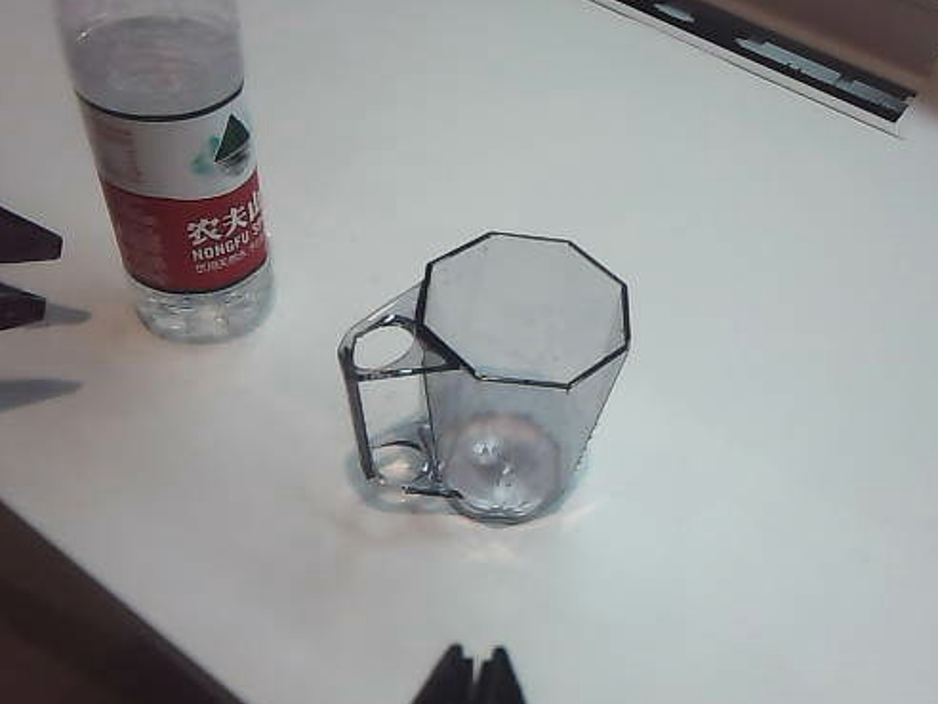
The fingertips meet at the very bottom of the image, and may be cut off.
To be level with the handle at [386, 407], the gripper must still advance 0.266 metres.
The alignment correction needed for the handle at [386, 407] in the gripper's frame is 0.078 metres left and 0.154 metres down.
